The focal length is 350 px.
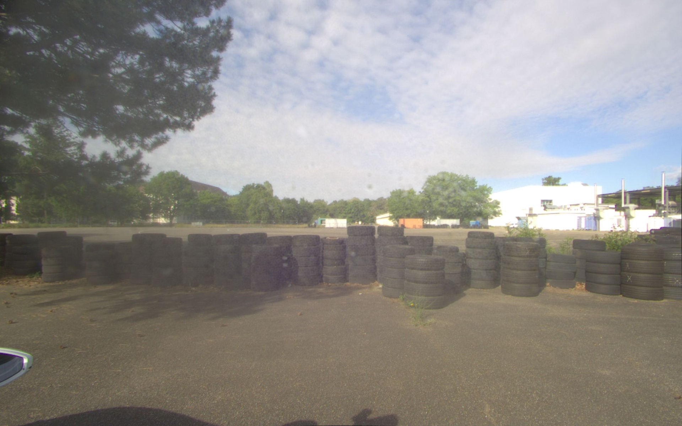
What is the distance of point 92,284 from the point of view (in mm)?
8081

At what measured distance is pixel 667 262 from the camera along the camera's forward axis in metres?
7.06

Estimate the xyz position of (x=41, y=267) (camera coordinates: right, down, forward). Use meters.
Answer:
(-8.21, 1.27, 9.55)

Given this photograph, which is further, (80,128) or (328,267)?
(80,128)

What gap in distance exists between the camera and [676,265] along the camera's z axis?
697 cm

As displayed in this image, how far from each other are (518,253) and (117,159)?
12.2 m

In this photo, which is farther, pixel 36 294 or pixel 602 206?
pixel 602 206

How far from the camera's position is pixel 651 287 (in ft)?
22.5

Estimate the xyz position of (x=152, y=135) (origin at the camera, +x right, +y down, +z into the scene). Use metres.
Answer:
(-5.73, -2.47, 10.59)

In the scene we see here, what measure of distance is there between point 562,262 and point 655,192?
240ft

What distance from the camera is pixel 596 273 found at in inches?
297

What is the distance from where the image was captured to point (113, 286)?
7955mm

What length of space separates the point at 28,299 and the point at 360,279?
6428 millimetres

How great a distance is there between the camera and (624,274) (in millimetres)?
7361

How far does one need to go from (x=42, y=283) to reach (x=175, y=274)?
323cm

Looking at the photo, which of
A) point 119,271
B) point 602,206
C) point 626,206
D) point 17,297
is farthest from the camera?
point 602,206

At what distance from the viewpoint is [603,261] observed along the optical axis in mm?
7415

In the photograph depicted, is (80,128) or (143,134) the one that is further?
(80,128)

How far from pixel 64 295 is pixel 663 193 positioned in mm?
72757

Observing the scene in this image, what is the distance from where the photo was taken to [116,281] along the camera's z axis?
851cm

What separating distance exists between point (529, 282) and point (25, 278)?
11.8 meters

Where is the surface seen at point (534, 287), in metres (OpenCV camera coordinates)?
(3.77, 1.28, 6.80)

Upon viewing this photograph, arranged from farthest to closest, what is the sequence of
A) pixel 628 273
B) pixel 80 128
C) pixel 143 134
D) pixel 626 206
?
pixel 626 206 > pixel 80 128 > pixel 143 134 > pixel 628 273
